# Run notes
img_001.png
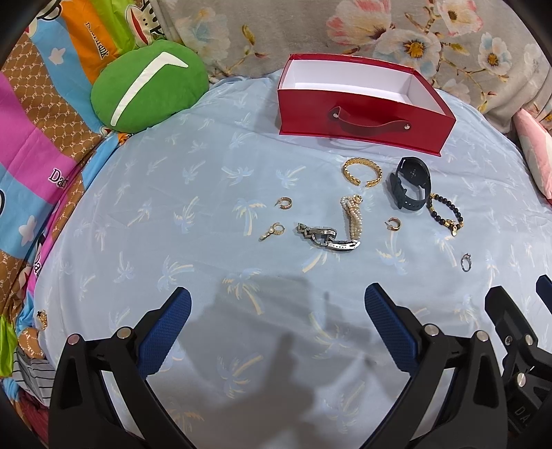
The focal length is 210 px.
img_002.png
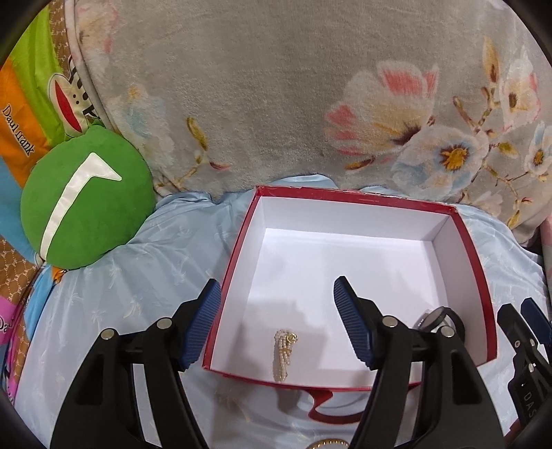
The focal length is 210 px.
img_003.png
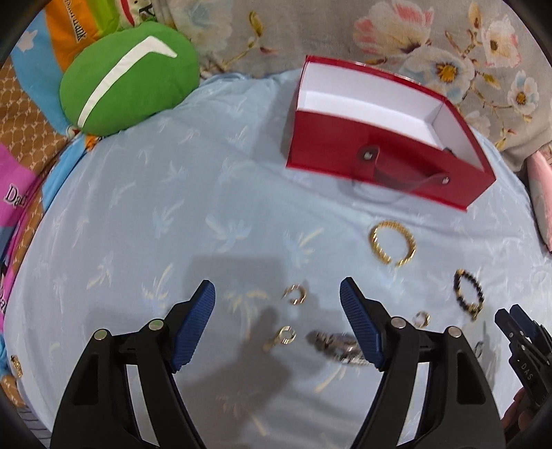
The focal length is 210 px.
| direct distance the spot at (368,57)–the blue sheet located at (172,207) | 51.5 cm. |
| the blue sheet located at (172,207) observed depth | 23.4 cm. |
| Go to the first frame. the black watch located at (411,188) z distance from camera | 26.8 cm. |
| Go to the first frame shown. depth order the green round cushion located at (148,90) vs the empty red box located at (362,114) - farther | The green round cushion. |
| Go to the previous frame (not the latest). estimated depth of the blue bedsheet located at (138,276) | 30.5 cm. |
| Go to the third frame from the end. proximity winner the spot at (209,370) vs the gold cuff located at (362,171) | The spot at (209,370). |
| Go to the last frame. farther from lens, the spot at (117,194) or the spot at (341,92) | The spot at (341,92). |
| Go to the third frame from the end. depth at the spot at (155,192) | 30.3 cm. |
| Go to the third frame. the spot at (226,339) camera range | 16.0 cm. |
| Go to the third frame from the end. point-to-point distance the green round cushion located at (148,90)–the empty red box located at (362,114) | 52.7 cm. |
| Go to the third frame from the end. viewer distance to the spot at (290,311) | 19.1 cm. |
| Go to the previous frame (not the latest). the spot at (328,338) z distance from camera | 23.4 cm. |
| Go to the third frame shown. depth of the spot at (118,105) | 30.1 cm. |
